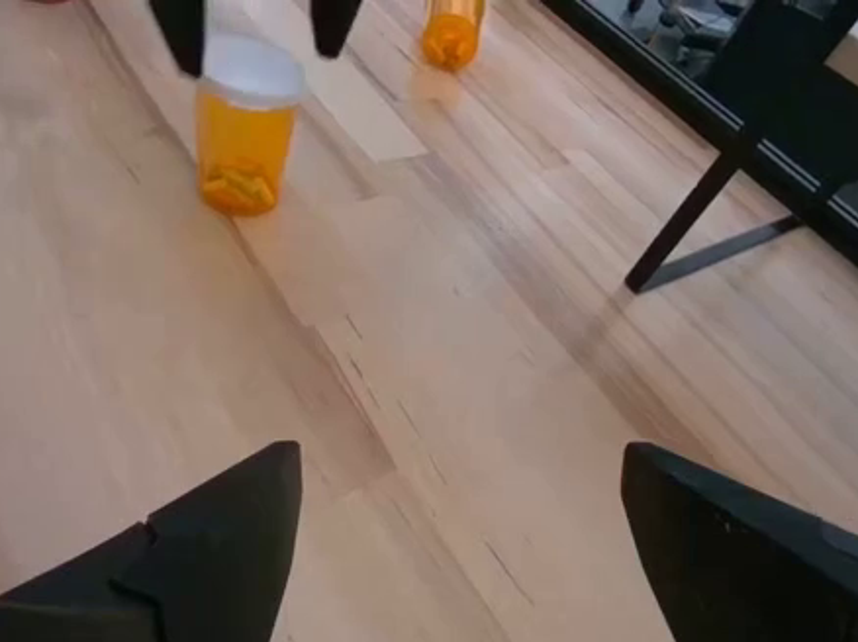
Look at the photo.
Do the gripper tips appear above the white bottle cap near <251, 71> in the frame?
no

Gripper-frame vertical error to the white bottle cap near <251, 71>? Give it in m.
0.074 up

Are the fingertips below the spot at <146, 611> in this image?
no

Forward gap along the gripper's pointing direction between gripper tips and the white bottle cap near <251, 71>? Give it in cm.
18.7

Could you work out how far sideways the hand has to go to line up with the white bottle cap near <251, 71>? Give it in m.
0.076 left

